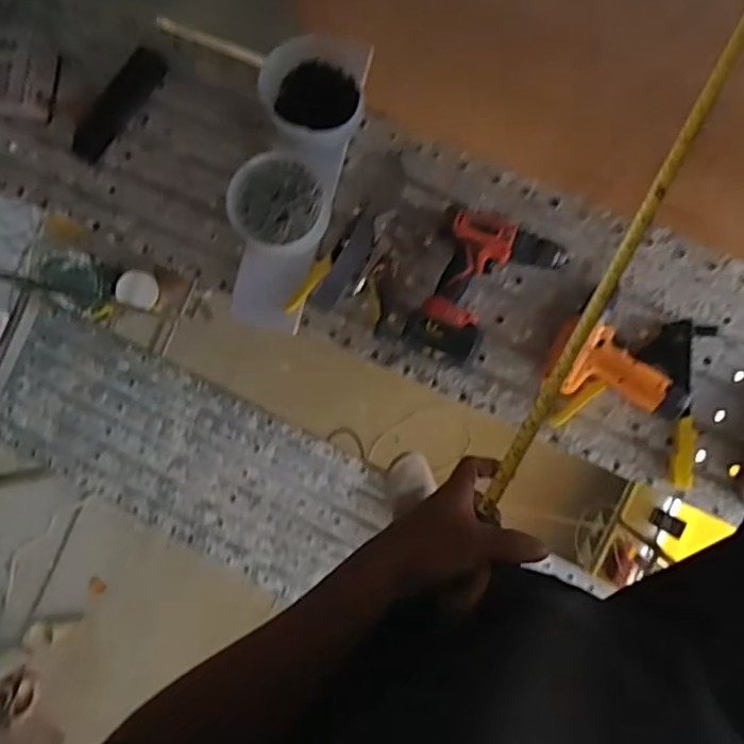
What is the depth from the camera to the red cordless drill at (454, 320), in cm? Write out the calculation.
Opposite edges: (514, 223), (452, 361)
Actual size across the line of sight ≈ 23.1 cm
Apparent size = sqrt((514 - 452)^2 + (361 - 223)^2) = 151 px
Focal length ≈ 600 px
Distance from the camera = focal length * actual size / apparent size = 600 * 23.1 / 151 = 91.8 cm
